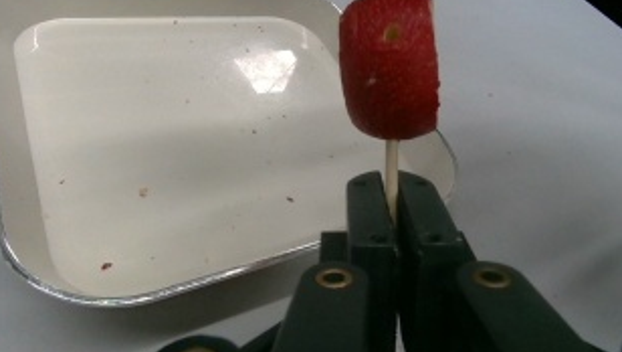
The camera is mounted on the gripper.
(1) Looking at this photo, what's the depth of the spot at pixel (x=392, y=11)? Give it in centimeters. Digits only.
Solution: 7.7
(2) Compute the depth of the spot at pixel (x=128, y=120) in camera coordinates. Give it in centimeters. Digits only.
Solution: 16.5
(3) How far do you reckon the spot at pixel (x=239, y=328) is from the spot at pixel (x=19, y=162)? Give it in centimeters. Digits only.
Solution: 8.4
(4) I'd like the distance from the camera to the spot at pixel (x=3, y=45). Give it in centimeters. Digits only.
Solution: 16.9
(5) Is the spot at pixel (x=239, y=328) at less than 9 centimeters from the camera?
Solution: no
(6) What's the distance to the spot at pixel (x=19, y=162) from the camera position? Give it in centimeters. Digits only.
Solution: 14.0
